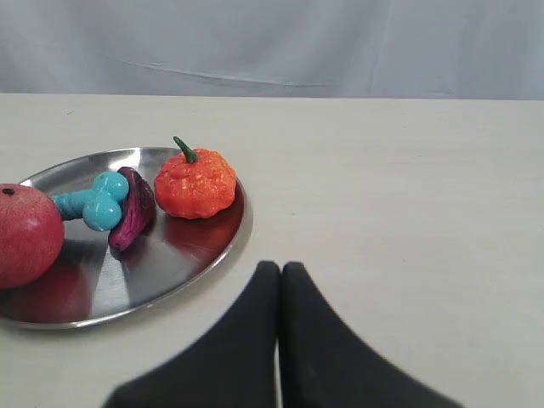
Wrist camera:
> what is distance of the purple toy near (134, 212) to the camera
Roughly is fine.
Roughly 40 centimeters.
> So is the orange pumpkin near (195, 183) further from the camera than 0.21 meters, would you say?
yep
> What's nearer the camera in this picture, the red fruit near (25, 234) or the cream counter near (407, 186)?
The red fruit is closer to the camera.
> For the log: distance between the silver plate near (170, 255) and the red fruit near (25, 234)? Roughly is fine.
Best guess: 12 centimeters.
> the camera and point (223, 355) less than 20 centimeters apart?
yep
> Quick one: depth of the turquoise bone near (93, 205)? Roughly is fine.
38 centimeters.
